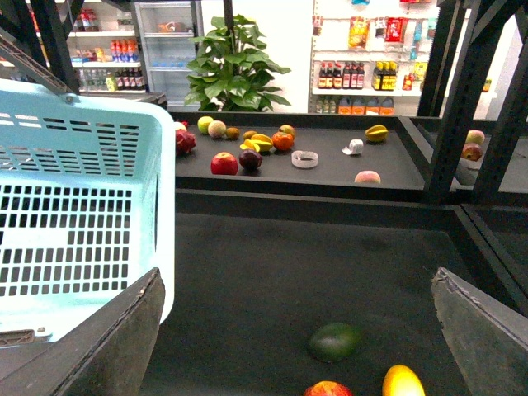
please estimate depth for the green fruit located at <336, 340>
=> approx. 21.0 in
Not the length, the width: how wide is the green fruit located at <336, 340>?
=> approx. 3.2 in
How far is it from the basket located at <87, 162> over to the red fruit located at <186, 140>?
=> approx. 33.7 in
